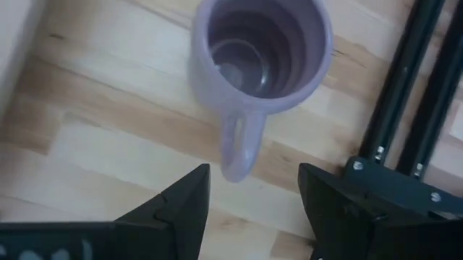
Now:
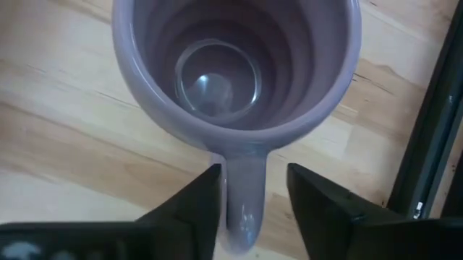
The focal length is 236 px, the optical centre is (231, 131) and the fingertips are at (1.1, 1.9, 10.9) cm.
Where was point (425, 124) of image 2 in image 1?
[387, 89]
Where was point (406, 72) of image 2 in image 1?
[375, 49]
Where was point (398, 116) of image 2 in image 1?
[367, 84]
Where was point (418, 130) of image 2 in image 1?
[382, 94]
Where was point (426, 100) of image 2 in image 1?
[390, 72]
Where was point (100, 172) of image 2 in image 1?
[146, 124]
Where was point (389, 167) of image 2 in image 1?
[360, 123]
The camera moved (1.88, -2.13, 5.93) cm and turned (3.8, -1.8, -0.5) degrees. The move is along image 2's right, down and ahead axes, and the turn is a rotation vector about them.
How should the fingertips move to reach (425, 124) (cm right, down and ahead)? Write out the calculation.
Same point in image 1: (387, 89)
Lens distortion: small
Without the rotation = (387, 89) rotated by (-3.8, 1.8, 0.5) degrees = (397, 106)
Disparity in x = 397 - 425 = -28 px
Pixels from centre = 397 - 231 = 166 px
Depth = (focal length * move right - pixels from centre * move ahead) / disparity = (236 * 1.88 - 166 * 5.93) / (-28) = (443.68 - 984.38) / (-28) = -540.7 / (-28) = 19.3 cm
Right of the camera ≈ 16.1 cm
Down from the camera ≈ -0.6 cm
Offset = (right, down, depth) - fingertips = (16.1, -0.6, 19.3) - (1.1, 1.9, 10.9) = (15.0, -2.5, 8.4) cm
Between the fingers? no
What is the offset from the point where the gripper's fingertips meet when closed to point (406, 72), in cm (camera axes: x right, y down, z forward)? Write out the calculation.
Same point in image 1: (375, 49)
Lens distortion: small
Without the rotation = (375, 49) rotated by (-3.8, 1.8, 0.5) degrees = (383, 66)
Disparity in x = 383 - 406 = -23 px
Pixels from centre = 383 - 231 = 152 px
Depth = (focal length * move right - pixels from centre * move ahead) / disparity = (236 * 1.88 - 152 * 5.93) / (-23) = (443.68 - 901.36) / (-23) = -457.68 / (-23) = 19.9 cm
Right of the camera = (x - centre x) * depth / focal length = (406 - 231) * 19.9 / 236 = 14.8 cm
Down from the camera = (y - centre y) * depth / focal length = (72 - 131) * 19.9 / 236 = -5.0 cm
Offset = (right, down, depth) - fingertips = (14.8, -5.0, 19.9) - (1.1, 1.9, 10.9) = (13.7, -6.9, 9.0) cm
Between the fingers? no
